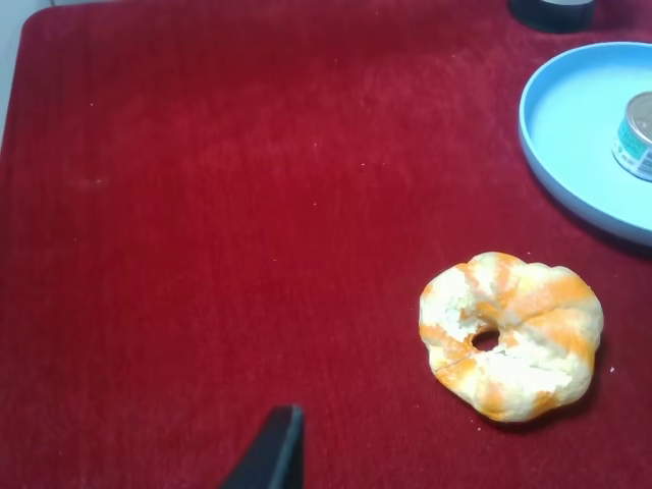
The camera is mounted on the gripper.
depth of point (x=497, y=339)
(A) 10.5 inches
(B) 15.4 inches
(B) 15.4 inches
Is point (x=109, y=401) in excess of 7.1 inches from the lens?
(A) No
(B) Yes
(B) Yes
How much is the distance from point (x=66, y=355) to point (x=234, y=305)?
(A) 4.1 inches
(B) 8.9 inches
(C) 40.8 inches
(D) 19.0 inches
(A) 4.1 inches
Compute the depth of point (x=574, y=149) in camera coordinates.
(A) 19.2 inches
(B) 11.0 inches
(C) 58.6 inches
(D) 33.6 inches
(A) 19.2 inches
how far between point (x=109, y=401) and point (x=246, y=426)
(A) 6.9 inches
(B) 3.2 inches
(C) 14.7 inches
(B) 3.2 inches
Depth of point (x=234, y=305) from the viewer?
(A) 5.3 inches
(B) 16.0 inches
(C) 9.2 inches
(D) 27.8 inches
(B) 16.0 inches
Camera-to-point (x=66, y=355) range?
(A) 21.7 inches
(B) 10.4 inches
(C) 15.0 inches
(C) 15.0 inches
